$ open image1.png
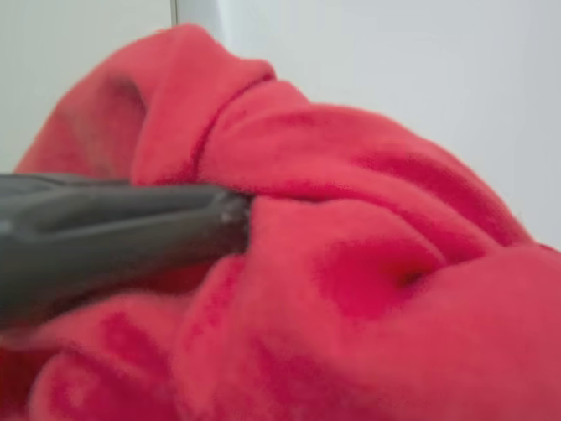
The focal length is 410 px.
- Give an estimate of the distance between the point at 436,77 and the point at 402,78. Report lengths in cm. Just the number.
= 5.5
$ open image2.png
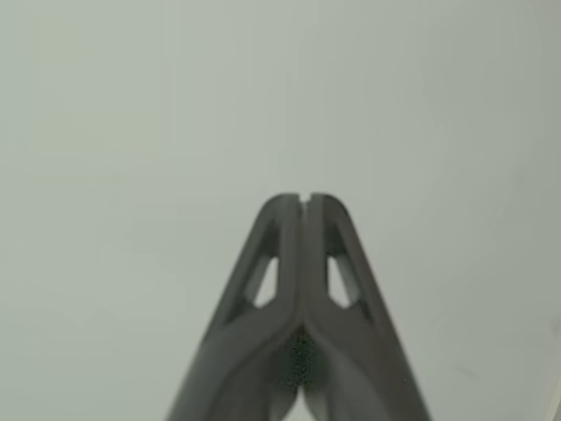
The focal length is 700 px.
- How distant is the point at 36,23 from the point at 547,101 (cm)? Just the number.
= 48.7
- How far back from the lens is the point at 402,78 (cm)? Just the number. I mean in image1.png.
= 64.6
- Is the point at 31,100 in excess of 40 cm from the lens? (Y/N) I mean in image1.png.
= Y.
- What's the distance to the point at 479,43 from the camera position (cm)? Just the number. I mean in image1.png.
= 55.1
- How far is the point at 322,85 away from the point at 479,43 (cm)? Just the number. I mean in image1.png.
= 27.9
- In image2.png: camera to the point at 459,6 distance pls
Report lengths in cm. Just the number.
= 62.4
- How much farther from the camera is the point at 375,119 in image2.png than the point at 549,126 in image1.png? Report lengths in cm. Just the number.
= 16.9
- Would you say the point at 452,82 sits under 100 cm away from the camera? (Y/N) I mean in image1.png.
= Y.
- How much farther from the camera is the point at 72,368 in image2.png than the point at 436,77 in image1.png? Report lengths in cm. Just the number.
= 23.3
